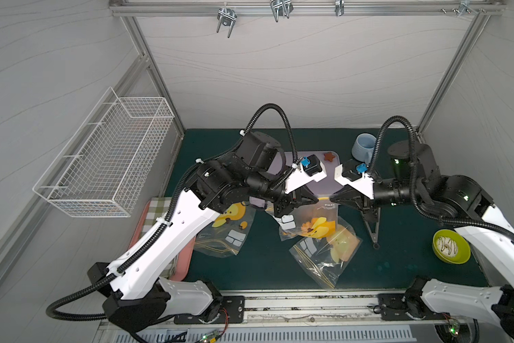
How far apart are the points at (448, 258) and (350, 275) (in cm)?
33.2
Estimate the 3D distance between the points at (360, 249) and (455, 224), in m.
0.512
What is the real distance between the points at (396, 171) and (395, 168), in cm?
0.5
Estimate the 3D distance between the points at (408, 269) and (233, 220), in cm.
62.9
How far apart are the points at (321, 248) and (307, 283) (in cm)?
11.7
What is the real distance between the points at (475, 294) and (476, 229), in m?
0.238
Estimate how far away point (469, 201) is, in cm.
41.0
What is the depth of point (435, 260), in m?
0.848
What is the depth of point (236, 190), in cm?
42.1
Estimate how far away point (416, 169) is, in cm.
43.9
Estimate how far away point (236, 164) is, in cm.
47.0
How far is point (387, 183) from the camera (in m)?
0.509
